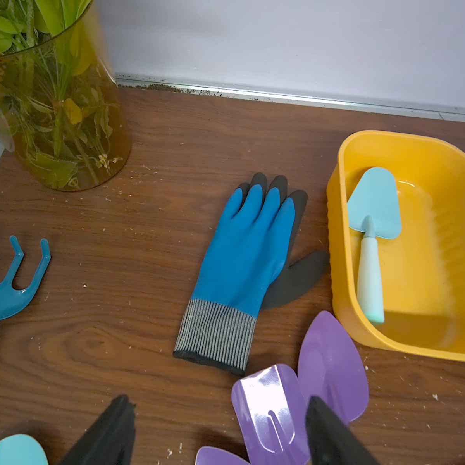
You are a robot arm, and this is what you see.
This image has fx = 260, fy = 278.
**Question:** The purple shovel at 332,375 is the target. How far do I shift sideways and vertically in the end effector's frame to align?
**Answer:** Right 12.3 cm; down 14.5 cm

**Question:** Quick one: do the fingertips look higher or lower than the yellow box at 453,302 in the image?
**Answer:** Lower

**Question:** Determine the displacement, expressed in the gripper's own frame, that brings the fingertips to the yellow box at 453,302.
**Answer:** Right 28.2 cm; down 10.2 cm; forward 18.5 cm

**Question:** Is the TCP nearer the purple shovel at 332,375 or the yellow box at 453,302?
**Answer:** The purple shovel

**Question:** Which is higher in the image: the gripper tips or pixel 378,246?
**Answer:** Pixel 378,246

